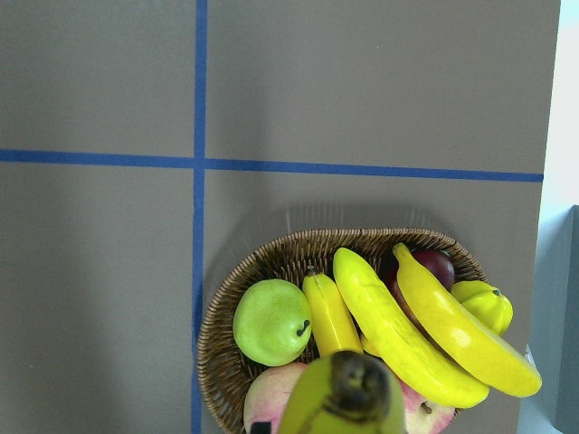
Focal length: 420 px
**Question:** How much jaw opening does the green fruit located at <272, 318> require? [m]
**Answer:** 0.070 metres

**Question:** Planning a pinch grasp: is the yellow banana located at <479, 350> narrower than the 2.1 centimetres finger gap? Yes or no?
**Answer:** No

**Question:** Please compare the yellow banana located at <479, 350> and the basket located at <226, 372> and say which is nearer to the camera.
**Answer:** The yellow banana

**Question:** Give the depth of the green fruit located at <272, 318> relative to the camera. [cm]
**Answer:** 35.4 centimetres

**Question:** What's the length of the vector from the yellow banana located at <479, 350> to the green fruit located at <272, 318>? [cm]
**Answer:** 16.7 centimetres

